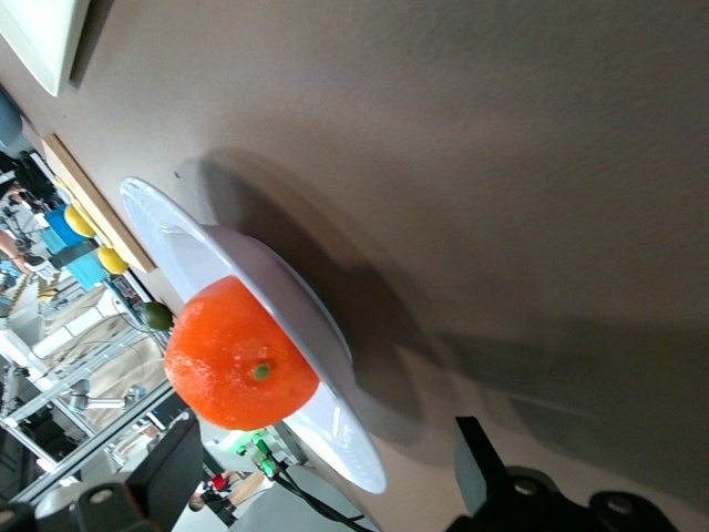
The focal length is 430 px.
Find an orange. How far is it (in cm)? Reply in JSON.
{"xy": [235, 366], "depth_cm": 17.4}
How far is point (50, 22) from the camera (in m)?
0.248
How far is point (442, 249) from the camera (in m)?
0.122
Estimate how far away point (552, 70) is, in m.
0.072
